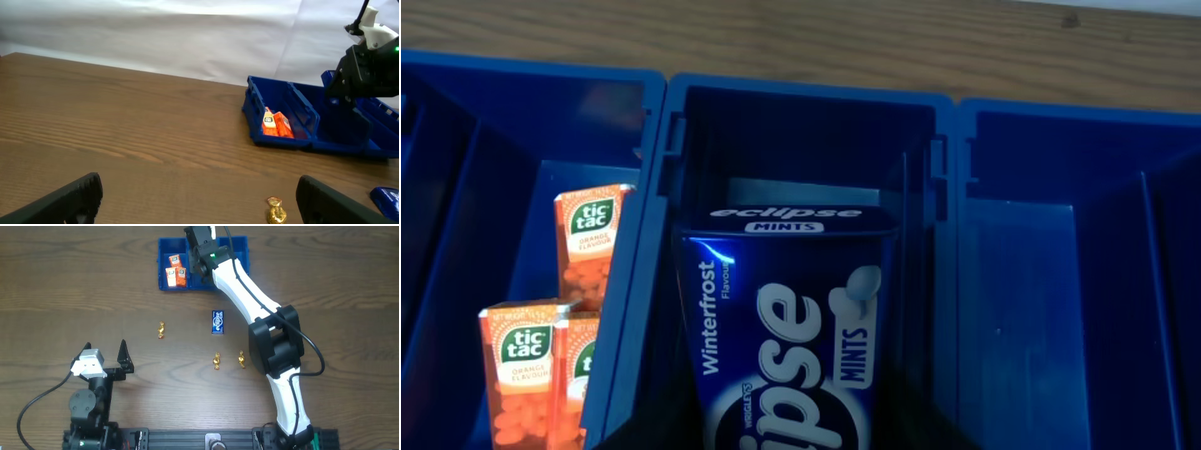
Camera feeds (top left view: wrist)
What distance separates the tray at (281,140) from the camera? -> 36.5 cm
Which way to the tray at (281,140) from the tool tip, left or right? -> right
